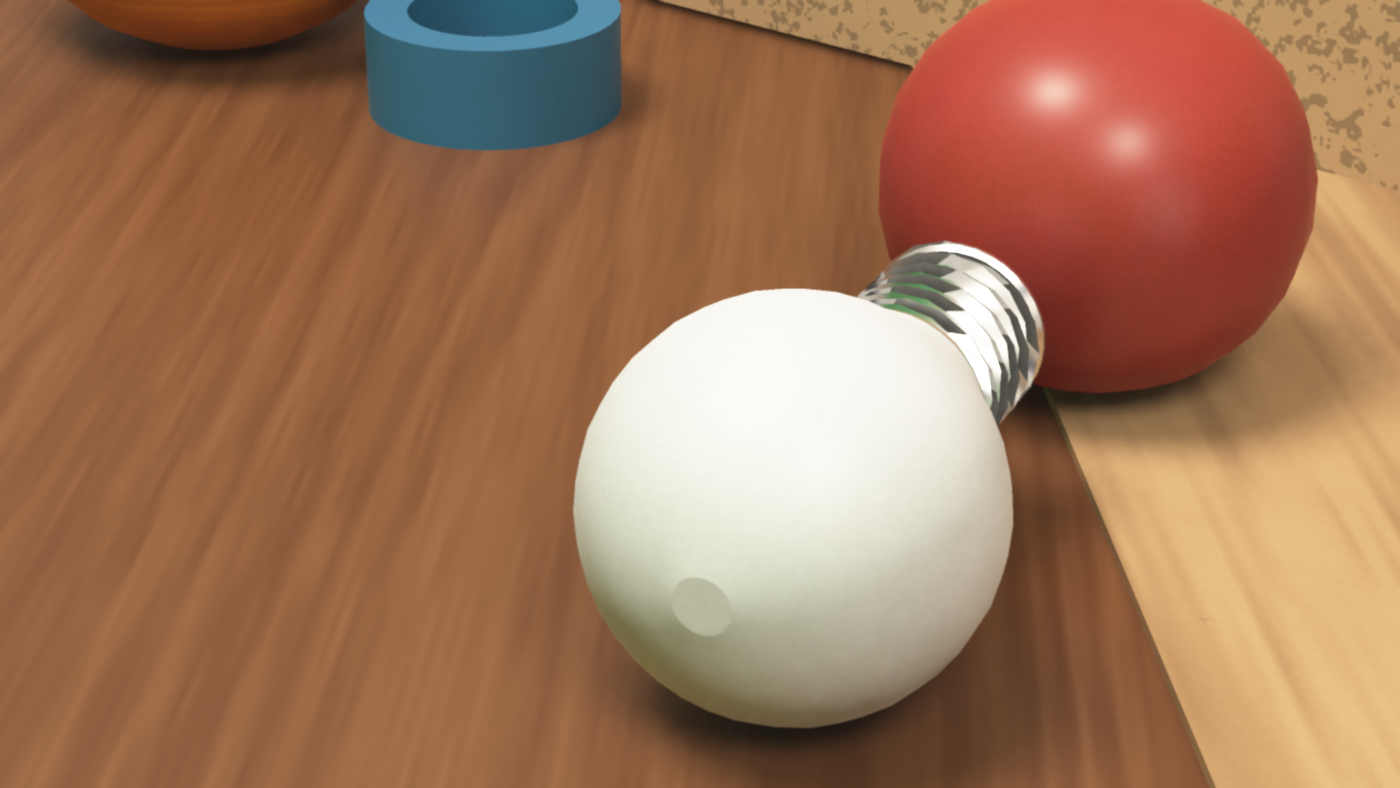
true distance the bulb at 811,488 to the point at 699,255 (cm): 16.5
lens-to-bulb at 811,488 distance (cm): 31.2
the point at 832,286 observed depth (cm): 46.1
depth of the point at 1326,219 (cm): 48.3
range offset the point at 699,255 behind the point at 458,742 (cm): 13.3
the point at 795,579 observed depth (cm): 31.3
